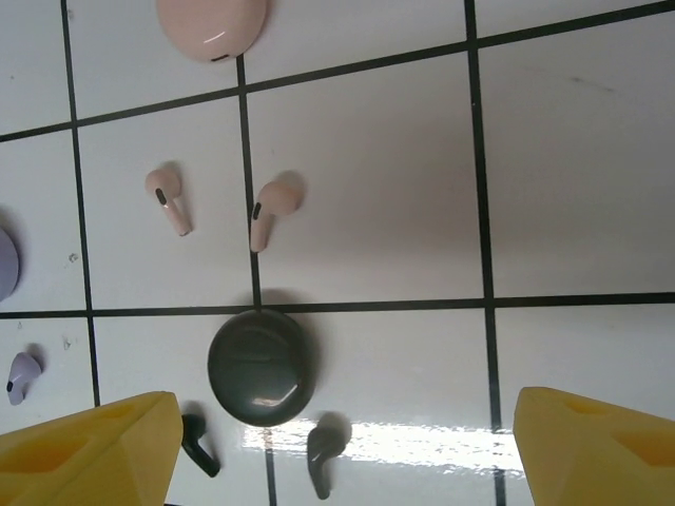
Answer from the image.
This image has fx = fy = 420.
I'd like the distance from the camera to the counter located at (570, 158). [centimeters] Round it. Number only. 15
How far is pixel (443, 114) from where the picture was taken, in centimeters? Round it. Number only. 16
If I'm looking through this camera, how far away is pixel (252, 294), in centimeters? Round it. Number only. 19
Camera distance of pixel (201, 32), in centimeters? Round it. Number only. 17
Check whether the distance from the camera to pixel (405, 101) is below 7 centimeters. nope
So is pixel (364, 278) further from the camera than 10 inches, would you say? nope
